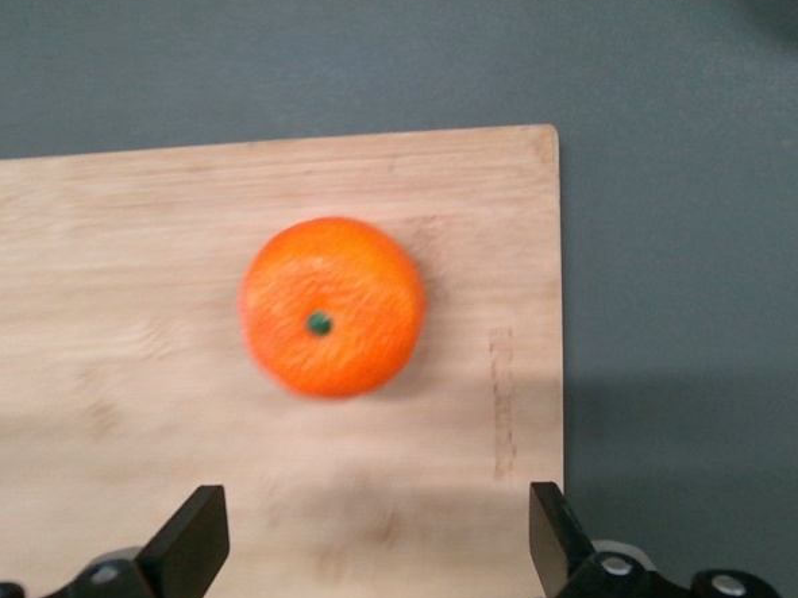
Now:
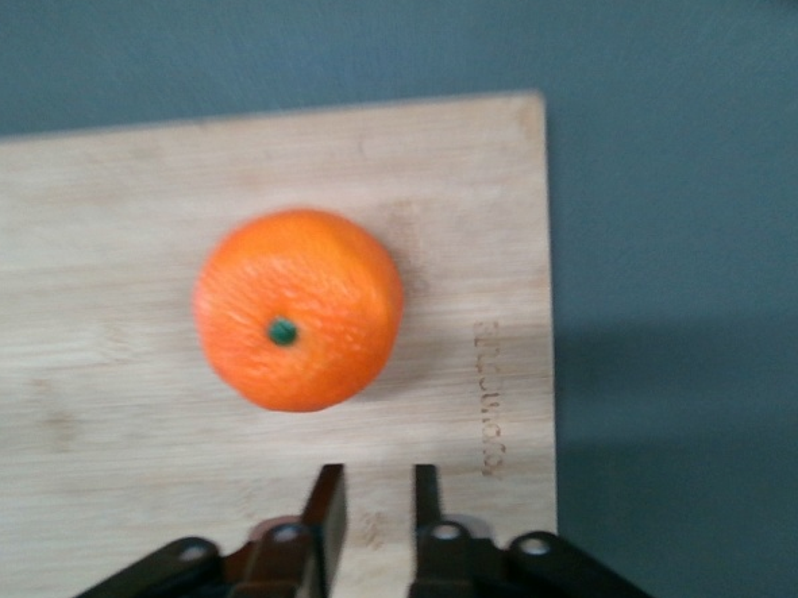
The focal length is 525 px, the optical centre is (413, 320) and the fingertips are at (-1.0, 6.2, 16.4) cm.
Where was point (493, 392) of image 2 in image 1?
[506, 397]
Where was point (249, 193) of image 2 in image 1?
[289, 205]
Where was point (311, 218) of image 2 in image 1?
[347, 225]
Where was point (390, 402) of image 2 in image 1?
[408, 403]
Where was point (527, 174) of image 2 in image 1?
[541, 195]
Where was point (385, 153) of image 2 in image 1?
[413, 172]
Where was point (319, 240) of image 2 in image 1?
[354, 244]
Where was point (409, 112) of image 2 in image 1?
[437, 137]
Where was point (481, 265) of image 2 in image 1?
[497, 277]
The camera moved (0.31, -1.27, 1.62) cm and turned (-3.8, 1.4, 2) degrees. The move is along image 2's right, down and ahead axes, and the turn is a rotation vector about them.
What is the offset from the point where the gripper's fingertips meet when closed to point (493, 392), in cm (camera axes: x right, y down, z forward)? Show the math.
Match in image 1: (506, 397)
Lens distortion: small
Without the rotation = (506, 397) rotated by (3.8, -1.4, -2) degrees = (494, 358)
Parallax in y = 358 − 392 = -34 px
Pixels from centre = 358 − 320 = 38 px
Depth = (focal length × move down − pixels from centre × move ahead) ÷ parallax = (525 × (-1.27) − 38 × 1.62) ÷ (-34) = (-666.75 − 61.56) ÷ (-34) = -728.31 ÷ (-34) = 21.4 cm
Right of the camera = (x − centre x) × depth ÷ focal length = (493 − 413) × 21.4 ÷ 525 = 3.3 cm
Down from the camera = (y − centre y) × depth ÷ focal length = (392 − 320) × 21.4 ÷ 525 = 2.9 cm
Offset = (right, down, depth) − fingertips = (3.3, 2.9, 21.4) − (-1.0, 6.2, 16.4) = (4.3, -3.3, 5.0) cm
Would the fingertips close on that exact spot? no
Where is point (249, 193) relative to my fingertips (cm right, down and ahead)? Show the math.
Match in image 1: (289, 205)
Lens distortion: small
Without the rotation = (289, 205) rotated by (3.8, -1.4, -2) degrees = (269, 172)
Parallax in y = 172 − 193 = -21 px
Pixels from centre = 172 − 320 = -148 px
Depth = (focal length × move down − pixels from centre × move ahead) ÷ parallax = (525 × (-1.27) − (-148) × 1.62) ÷ (-21) = (-666.75 − (-239.76)) ÷ (-21) = -426.99 ÷ (-21) = 20.3 cm
Right of the camera = (x − centre x) × depth ÷ focal length = (249 − 413) × 20.3 ÷ 525 = -6.3 cm
Down from the camera = (y − centre y) × depth ÷ focal length = (193 − 320) × 20.3 ÷ 525 = -4.9 cm
Offset = (right, down, depth) − fingertips = (-6.3, -4.9, 20.3) − (-1.0, 6.2, 16.4) = (-5.3, -11.1, 3.9) cm
Would the fingertips close on that exact spot? no
